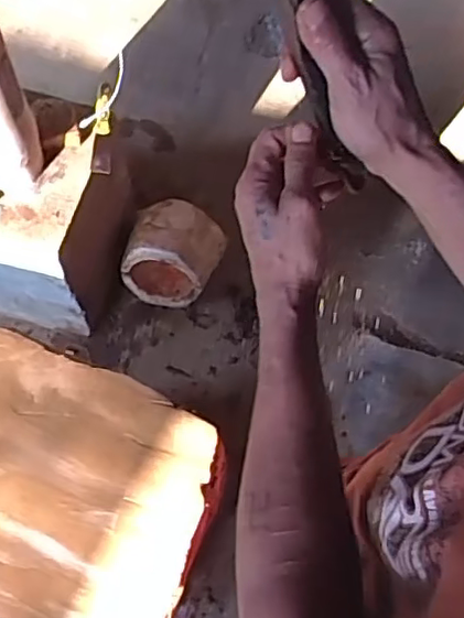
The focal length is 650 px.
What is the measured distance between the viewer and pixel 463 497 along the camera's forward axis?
30.4 cm

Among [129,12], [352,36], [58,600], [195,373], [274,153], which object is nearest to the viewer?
[352,36]

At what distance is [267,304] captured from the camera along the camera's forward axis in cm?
46.5

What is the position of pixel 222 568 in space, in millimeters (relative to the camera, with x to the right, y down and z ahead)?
(-22, 542, 1356)

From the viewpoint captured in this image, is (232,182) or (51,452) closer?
(51,452)

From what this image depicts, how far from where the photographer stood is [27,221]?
3.889 feet

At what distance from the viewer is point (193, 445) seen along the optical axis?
0.785m

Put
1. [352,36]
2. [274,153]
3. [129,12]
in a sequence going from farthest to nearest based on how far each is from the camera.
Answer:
[129,12], [274,153], [352,36]

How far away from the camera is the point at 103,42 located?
2.030m

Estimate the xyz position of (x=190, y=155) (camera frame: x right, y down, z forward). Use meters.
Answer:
(-0.111, -0.400, 1.715)

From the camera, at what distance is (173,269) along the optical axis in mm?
1485

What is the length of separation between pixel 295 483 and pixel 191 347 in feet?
3.686

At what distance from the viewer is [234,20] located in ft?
5.992

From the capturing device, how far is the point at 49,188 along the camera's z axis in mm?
1216

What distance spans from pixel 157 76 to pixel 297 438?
1570mm

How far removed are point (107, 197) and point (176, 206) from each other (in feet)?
0.758

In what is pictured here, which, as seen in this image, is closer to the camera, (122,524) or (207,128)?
(122,524)

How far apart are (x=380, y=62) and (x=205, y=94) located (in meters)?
1.475

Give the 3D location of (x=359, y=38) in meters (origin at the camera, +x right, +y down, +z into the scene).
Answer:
(0.083, -0.178, 0.441)

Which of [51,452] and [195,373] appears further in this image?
[195,373]

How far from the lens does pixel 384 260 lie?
1623mm

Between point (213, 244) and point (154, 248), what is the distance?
141mm

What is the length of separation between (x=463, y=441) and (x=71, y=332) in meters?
1.245
